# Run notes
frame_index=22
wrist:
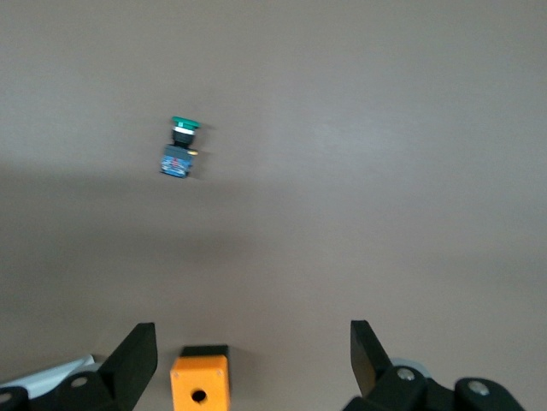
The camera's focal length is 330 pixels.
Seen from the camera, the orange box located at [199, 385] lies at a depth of 45.1 cm.
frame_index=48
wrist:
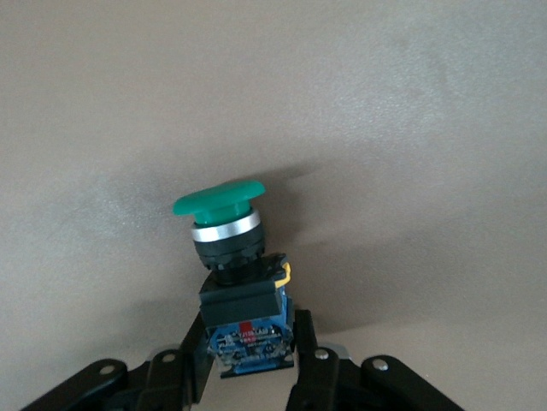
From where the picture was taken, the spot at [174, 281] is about 17.0 cm away.
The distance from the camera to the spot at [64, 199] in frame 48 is 16.9 cm.
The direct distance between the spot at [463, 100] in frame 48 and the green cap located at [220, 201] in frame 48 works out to 11.0 cm.
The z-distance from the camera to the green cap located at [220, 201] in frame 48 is 12.4 cm.
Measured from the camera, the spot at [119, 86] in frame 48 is 15.5 cm away.
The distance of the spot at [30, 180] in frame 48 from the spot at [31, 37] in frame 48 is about 6.9 cm.
